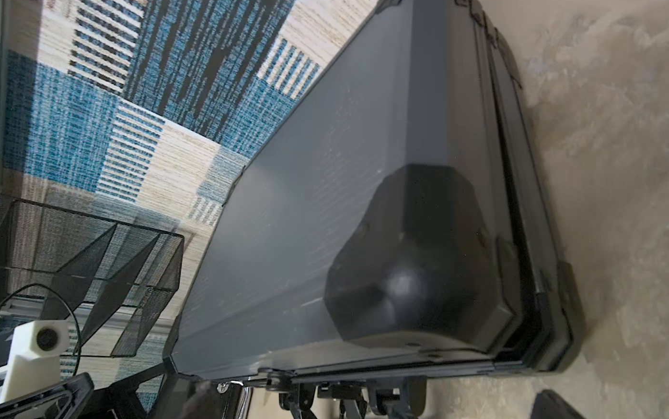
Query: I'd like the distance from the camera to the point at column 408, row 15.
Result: 18.0 cm
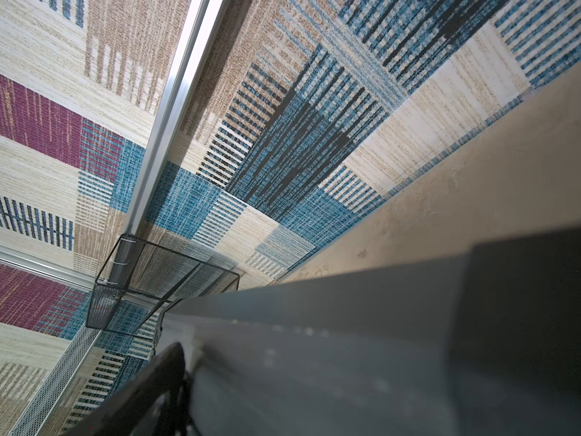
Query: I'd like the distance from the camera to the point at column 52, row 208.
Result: 62.0 cm
